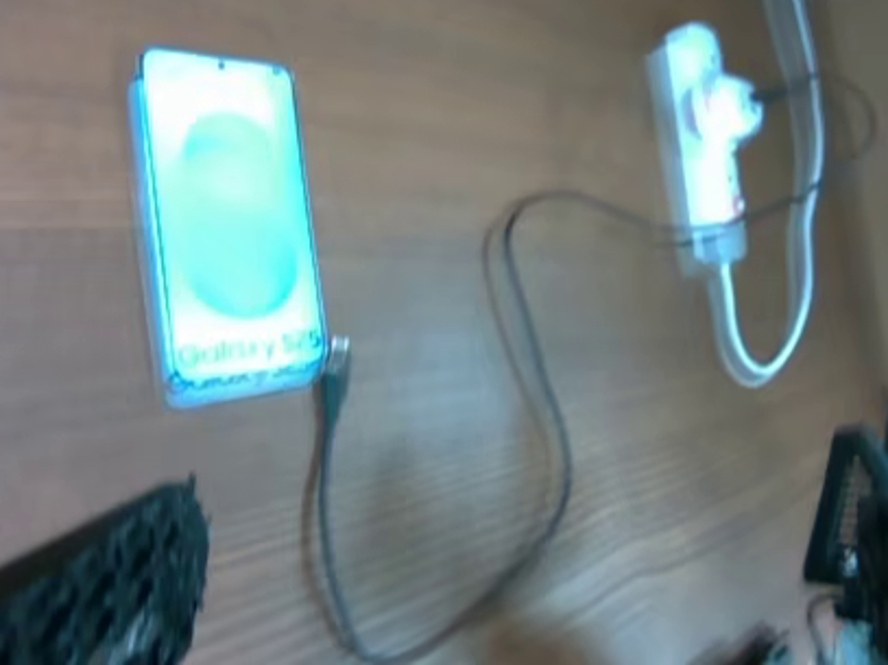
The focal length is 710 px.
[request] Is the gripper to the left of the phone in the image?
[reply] No
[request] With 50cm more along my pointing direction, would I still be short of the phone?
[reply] No
